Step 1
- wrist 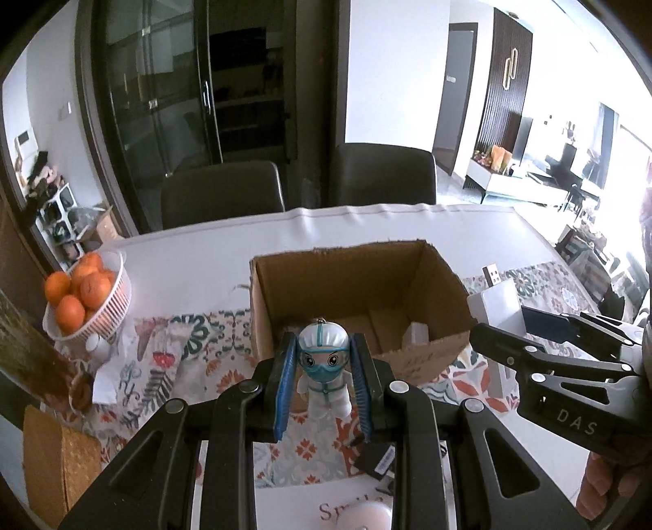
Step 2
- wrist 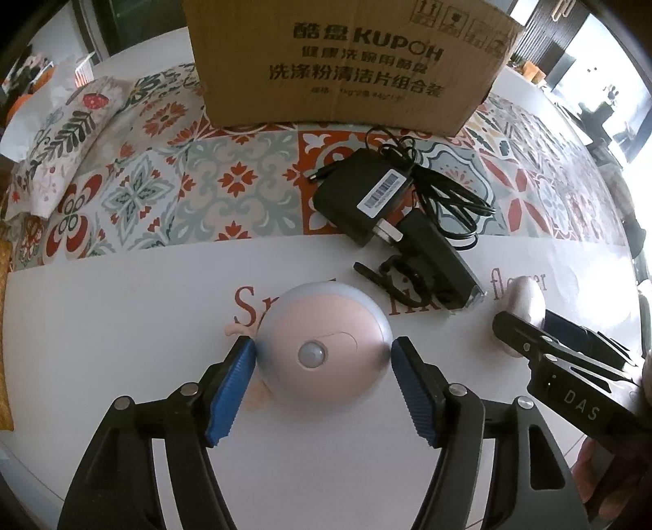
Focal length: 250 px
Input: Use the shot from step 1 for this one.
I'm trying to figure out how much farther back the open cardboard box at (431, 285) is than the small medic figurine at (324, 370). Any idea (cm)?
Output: 21.5 cm.
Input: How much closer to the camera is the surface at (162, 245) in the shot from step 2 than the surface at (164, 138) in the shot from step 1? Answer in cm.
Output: 96.6 cm.
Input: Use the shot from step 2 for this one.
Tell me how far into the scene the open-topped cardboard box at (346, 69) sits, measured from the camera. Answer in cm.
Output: 13.1 cm.
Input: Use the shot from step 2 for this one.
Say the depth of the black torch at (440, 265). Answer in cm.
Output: 13.5 cm.
